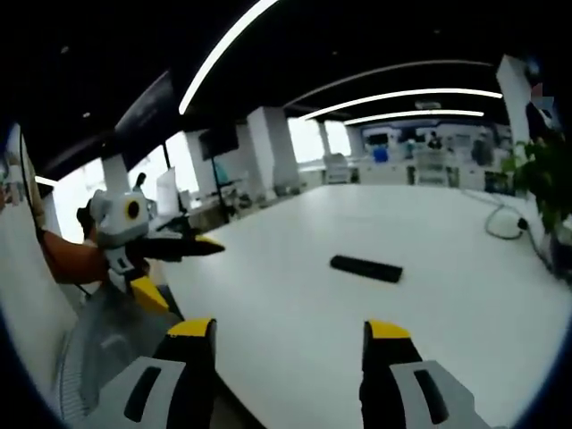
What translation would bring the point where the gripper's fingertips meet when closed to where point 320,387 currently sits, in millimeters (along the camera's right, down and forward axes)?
(26, 122, 26)

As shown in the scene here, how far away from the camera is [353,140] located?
15.256ft

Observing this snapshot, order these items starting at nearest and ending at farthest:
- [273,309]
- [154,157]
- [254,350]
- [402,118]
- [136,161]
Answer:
[254,350], [273,309], [136,161], [154,157], [402,118]

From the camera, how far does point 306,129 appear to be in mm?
4315

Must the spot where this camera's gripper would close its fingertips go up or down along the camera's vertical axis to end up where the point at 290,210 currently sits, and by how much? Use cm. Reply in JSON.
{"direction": "up", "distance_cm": 14.0}

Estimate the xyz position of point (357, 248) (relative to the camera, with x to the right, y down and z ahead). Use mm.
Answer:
(166, 48, 429)

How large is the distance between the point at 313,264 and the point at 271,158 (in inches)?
148.91

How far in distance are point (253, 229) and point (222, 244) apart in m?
0.14

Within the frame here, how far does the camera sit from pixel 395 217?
54.9cm

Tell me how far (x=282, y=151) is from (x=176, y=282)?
157.02 inches

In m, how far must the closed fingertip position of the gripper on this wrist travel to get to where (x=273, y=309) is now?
0.20

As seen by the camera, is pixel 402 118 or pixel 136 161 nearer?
pixel 136 161

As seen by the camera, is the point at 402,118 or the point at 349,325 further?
the point at 402,118

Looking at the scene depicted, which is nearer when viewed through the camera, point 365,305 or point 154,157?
point 365,305

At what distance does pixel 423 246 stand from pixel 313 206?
557 millimetres

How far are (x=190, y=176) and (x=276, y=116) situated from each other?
2283mm

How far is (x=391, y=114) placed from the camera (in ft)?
12.14

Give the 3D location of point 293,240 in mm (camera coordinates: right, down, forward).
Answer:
(18, 36, 551)

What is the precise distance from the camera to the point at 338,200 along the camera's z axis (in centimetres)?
87.3

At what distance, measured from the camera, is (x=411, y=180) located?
2.19 meters

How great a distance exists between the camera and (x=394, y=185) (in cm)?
96.9

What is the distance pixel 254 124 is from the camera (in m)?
3.80

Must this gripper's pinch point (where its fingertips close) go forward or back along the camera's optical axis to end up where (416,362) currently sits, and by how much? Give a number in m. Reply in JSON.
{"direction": "back", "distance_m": 0.074}

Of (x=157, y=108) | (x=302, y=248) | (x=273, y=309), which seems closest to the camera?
(x=273, y=309)

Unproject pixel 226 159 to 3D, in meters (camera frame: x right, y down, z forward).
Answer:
(-1.281, -1.460, 3.659)

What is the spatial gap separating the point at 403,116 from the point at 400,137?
60.5cm

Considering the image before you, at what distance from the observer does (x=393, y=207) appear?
63.8 centimetres
